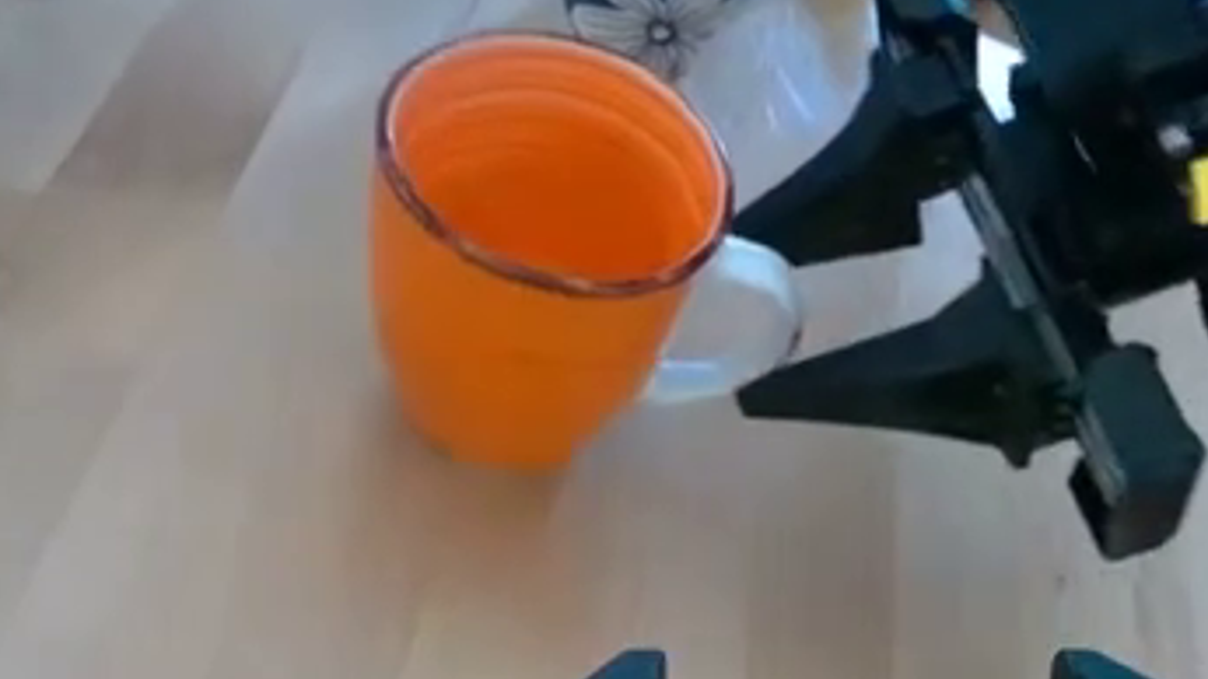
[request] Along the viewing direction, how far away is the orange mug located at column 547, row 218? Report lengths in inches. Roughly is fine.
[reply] approx. 13 inches
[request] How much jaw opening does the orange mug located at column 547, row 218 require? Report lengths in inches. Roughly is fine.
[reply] approx. 4 inches
